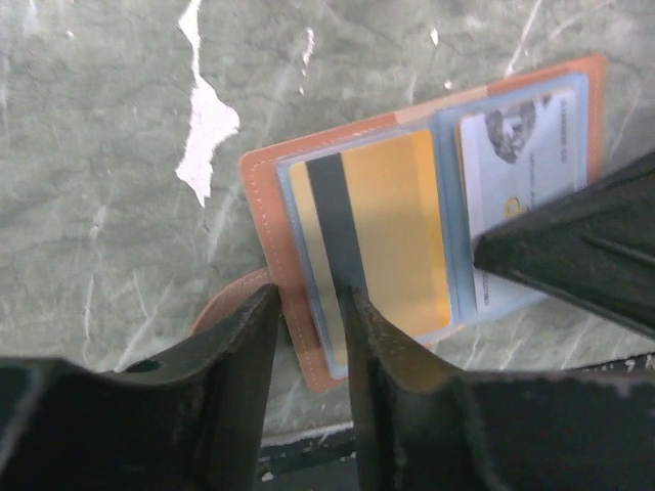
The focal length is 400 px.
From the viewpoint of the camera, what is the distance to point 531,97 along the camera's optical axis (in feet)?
0.511

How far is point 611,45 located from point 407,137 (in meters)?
0.109

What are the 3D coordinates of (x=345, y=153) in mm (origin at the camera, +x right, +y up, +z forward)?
(7, 33, 141)

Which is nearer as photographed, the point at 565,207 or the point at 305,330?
the point at 565,207

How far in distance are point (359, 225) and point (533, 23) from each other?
107 mm

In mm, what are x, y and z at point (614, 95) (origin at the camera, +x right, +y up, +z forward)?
(132, 70, 181)

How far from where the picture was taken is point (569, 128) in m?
0.165

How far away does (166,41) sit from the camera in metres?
0.118

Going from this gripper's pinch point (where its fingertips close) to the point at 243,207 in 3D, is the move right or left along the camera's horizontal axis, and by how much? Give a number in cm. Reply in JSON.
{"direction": "left", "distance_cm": 3.0}

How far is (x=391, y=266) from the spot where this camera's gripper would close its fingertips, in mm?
29

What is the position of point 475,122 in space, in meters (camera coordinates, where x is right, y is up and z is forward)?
(0.056, 0.047, 0.149)

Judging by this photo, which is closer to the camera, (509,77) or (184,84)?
(184,84)

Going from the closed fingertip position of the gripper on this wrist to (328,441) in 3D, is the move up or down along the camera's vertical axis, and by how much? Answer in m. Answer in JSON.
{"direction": "down", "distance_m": 0.071}

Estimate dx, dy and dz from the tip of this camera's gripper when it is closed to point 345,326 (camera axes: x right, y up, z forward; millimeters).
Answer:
(6, -11, 4)

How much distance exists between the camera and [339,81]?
0.138 m

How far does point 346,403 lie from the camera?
0.183 meters

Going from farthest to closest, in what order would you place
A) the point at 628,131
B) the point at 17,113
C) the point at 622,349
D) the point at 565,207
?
the point at 622,349, the point at 628,131, the point at 565,207, the point at 17,113

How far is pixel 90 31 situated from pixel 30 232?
62mm

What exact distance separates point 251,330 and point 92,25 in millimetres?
96

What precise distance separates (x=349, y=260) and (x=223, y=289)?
4.8cm

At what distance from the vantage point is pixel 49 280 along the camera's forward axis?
12.7cm

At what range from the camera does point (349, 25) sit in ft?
0.440

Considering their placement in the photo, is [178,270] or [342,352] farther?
[342,352]

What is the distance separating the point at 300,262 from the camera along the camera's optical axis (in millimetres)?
151

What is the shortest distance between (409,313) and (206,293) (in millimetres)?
74

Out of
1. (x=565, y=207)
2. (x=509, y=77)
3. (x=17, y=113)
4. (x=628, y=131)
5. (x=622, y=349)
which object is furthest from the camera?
(x=622, y=349)

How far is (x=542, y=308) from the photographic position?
20.8 centimetres
